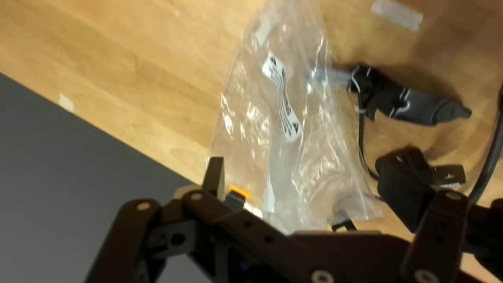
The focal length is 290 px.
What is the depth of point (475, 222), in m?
0.112
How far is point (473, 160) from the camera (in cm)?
27.9
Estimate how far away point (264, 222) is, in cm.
9.1
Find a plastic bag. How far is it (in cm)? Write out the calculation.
Pixel: (285, 142)
Edge pixels: (214, 137), (350, 102)
Apparent size = √((350 - 214)² + (137 - 102)²) = 140 px
True size ≈ 16.7 cm
Depth = focal length · true size / apparent size = 290 · 16.7 / 140 = 34.6 cm
